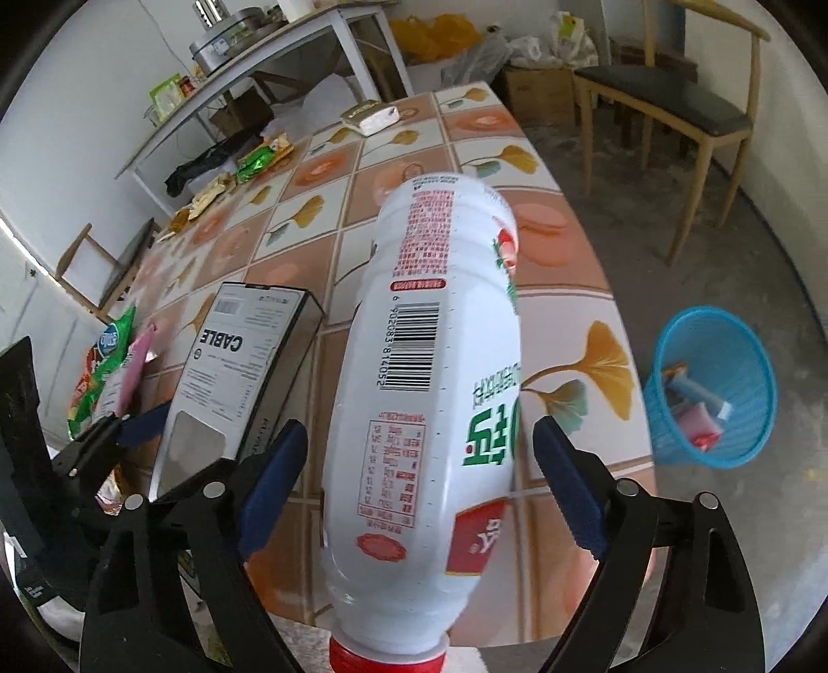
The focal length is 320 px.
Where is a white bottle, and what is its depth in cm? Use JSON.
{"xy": [424, 426], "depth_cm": 7.7}
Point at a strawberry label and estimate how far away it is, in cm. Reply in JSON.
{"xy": [475, 533], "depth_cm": 7.3}
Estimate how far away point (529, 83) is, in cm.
90.1
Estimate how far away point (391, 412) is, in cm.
8.1
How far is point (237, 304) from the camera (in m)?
0.175
